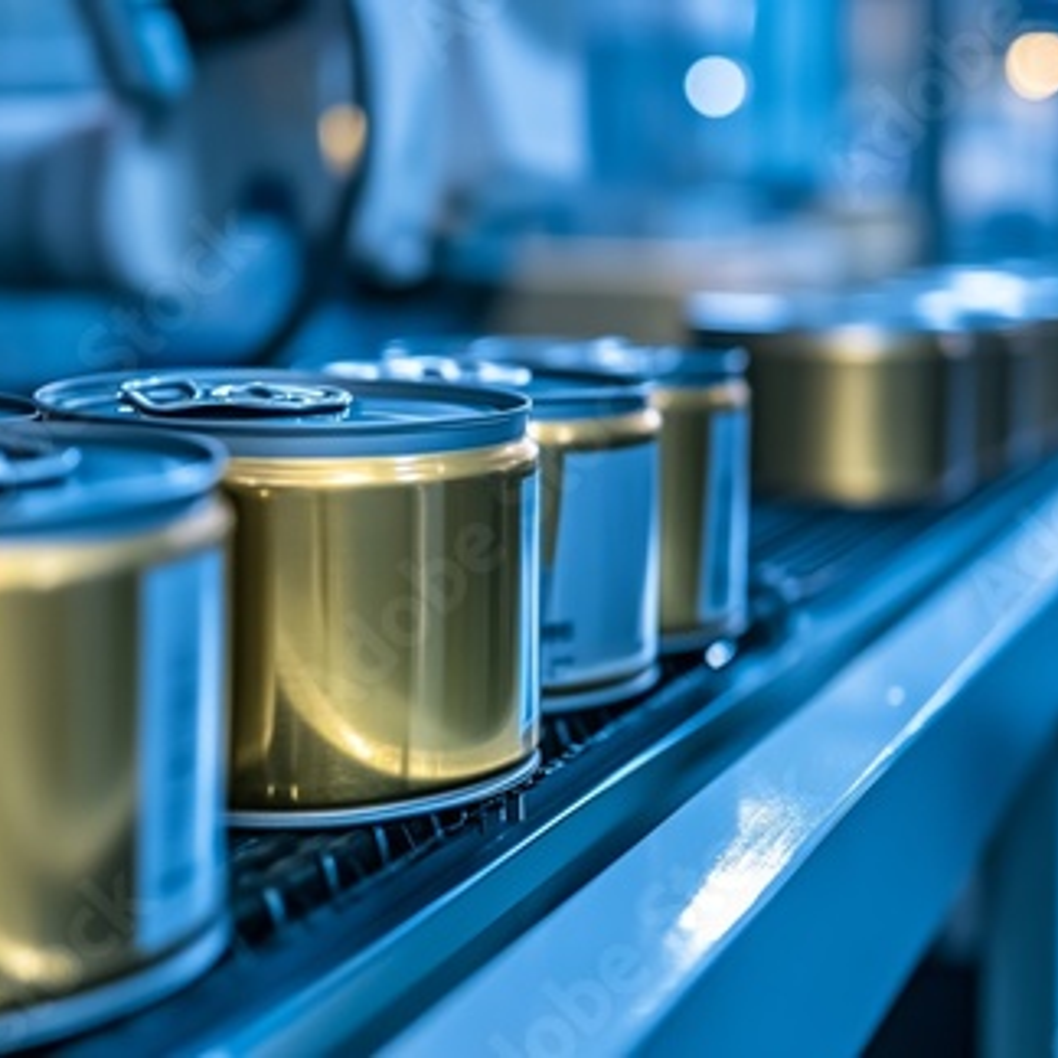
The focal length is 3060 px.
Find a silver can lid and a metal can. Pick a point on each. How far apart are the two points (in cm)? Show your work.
Silver can lid: pixel (295, 409), depth ≈ 51.0 cm
Metal can: pixel (364, 586), depth ≈ 48.9 cm
Difference across the image ≈ 3.2 cm
Depth difference = 51.0 - 48.9 = 2.1 cm
Total distance = √(difference across the image² + depth difference²) = √(3.2² + 2.1²) = 3.8 cm
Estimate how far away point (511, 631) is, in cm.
51.8
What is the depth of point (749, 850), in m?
0.539
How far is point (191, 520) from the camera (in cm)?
43.7
